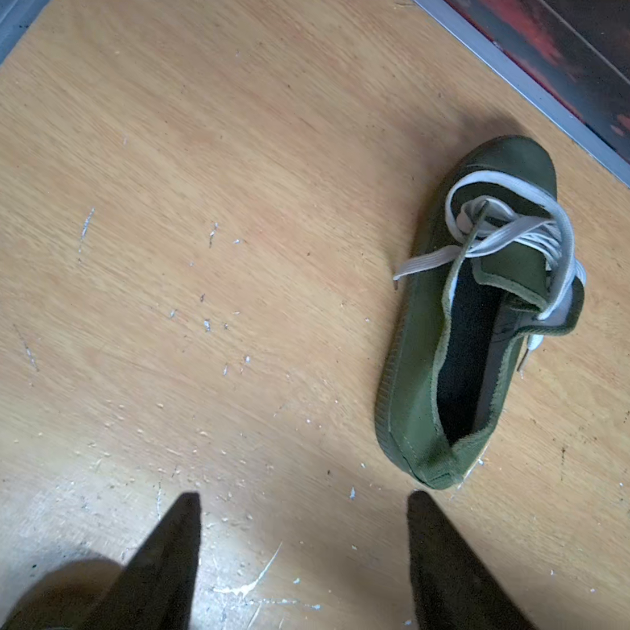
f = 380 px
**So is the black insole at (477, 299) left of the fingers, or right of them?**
Right, judging by the image.

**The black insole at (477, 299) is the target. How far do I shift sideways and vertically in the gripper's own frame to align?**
It's 12.9 cm right and 3.7 cm down.

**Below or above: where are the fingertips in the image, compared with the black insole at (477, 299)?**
In the image, the fingertips are below the black insole at (477, 299).

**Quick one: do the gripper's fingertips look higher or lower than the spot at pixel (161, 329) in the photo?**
In the photo, the gripper's fingertips appear lower than the spot at pixel (161, 329).

